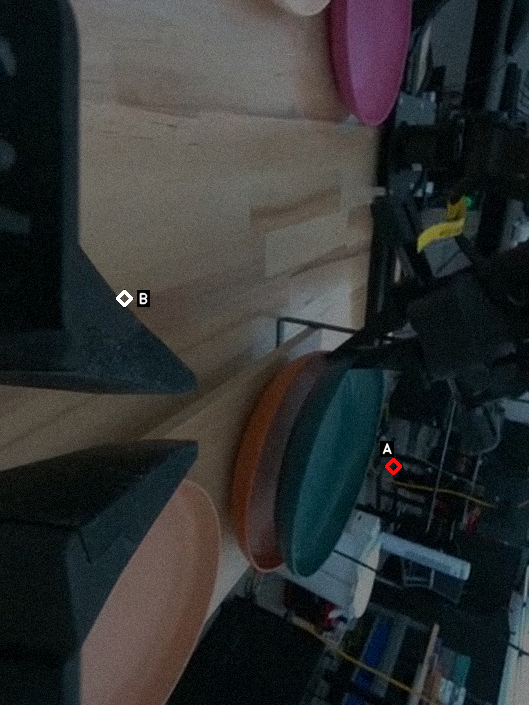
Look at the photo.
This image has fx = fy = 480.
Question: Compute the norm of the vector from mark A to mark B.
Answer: 4569 mm

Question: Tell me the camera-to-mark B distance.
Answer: 297 mm

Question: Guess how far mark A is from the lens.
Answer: 4520 mm

